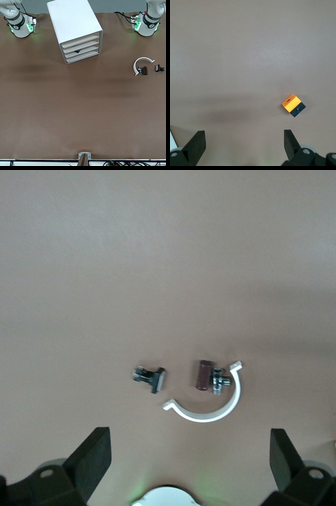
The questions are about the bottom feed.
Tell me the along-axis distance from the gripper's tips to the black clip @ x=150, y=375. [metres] 0.421 m
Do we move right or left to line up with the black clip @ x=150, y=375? Left
